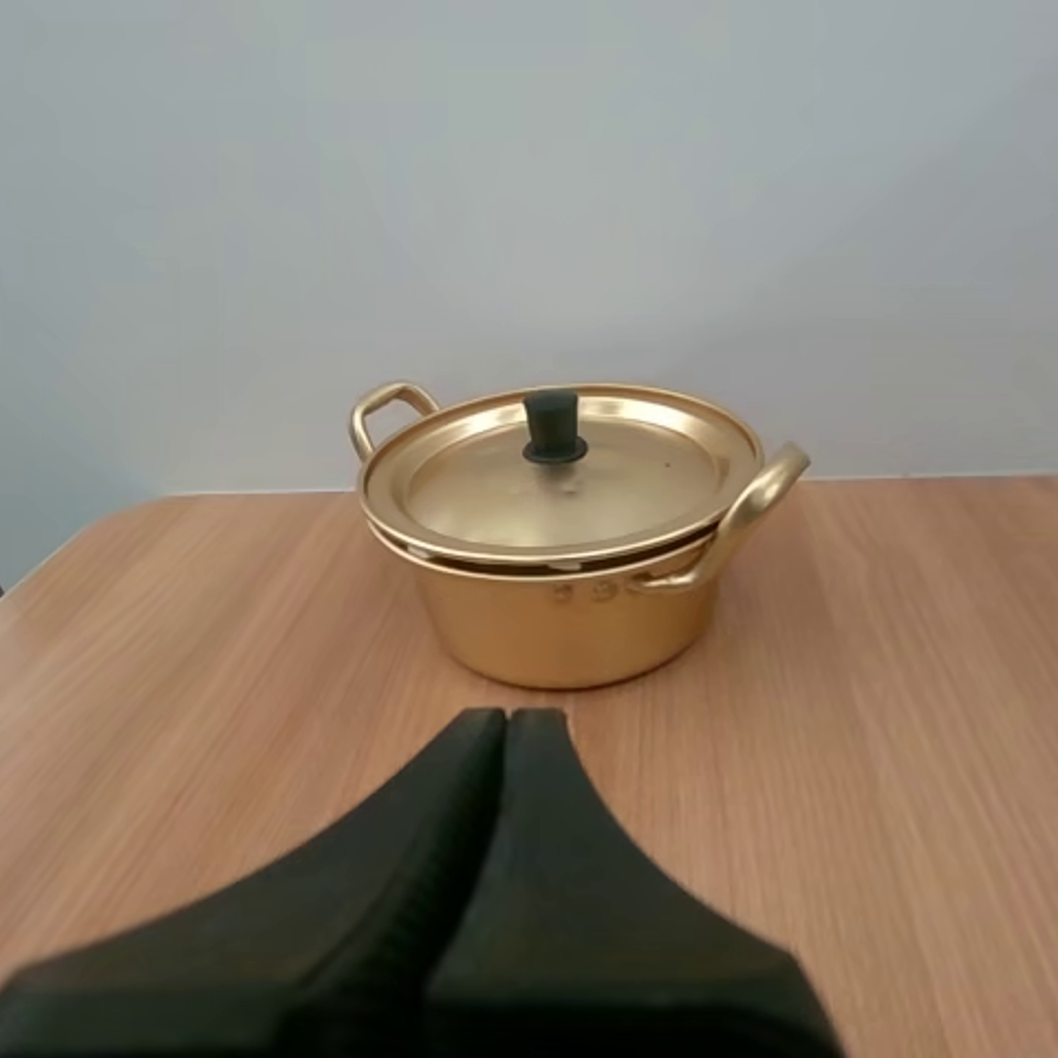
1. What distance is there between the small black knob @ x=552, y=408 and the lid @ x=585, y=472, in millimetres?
roughly 29 mm
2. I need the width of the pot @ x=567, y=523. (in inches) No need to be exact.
Around 5 in across.
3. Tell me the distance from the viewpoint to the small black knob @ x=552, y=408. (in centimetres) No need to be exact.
The camera is 35 cm from the small black knob @ x=552, y=408.
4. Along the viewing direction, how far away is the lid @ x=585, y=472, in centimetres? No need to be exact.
34 cm or so.
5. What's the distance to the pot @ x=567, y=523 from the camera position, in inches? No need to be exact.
Somewhere near 12 in.
